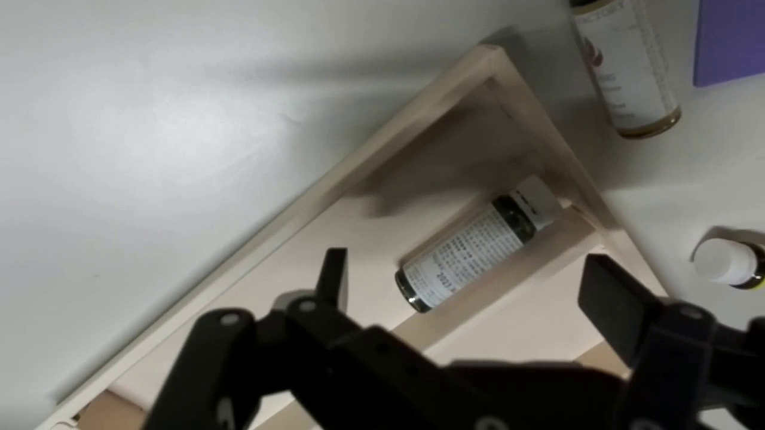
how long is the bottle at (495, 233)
80 mm
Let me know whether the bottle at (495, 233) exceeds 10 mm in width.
yes
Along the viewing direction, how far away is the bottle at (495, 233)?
189 mm
